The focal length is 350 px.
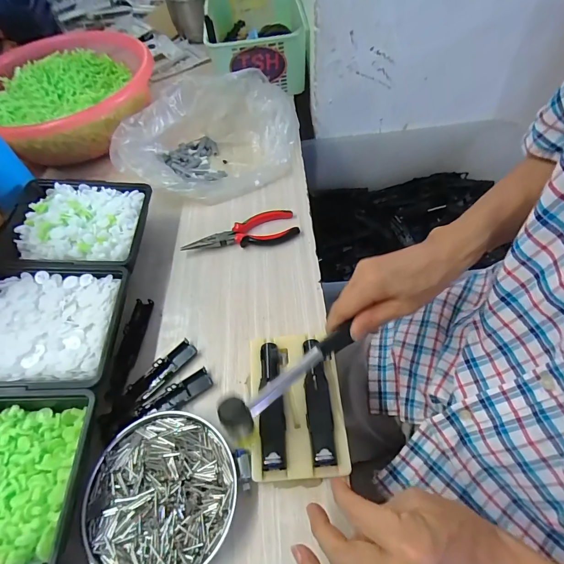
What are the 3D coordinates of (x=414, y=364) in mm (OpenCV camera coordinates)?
(164, 102, 428)

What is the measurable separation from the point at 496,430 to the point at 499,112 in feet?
2.054

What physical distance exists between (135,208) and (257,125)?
0.242 m

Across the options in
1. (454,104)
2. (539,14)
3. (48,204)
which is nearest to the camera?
(48,204)

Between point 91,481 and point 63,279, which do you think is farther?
point 63,279

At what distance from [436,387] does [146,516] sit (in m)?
0.306

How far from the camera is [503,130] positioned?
700mm

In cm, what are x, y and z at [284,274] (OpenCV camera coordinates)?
(0.3, -1.0, 46.2)

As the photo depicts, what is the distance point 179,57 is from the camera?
81.2 cm

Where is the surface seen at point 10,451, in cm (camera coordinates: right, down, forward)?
(-24.5, 15.3, 31.3)

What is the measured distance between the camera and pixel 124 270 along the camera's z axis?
0.411m

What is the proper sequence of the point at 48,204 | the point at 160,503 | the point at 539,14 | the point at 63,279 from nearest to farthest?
the point at 160,503 < the point at 63,279 < the point at 48,204 < the point at 539,14

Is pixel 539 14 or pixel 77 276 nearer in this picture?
pixel 77 276

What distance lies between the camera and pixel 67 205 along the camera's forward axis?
0.444m

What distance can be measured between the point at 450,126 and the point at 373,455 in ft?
2.090

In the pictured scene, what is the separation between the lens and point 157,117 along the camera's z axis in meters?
0.514

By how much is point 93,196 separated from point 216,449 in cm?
36.3

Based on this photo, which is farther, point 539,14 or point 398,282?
point 539,14

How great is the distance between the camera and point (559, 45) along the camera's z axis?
0.585 meters

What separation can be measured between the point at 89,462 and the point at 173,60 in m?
0.829

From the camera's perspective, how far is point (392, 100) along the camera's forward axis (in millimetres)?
657

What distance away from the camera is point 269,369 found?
35.6cm

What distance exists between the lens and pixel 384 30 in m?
0.574
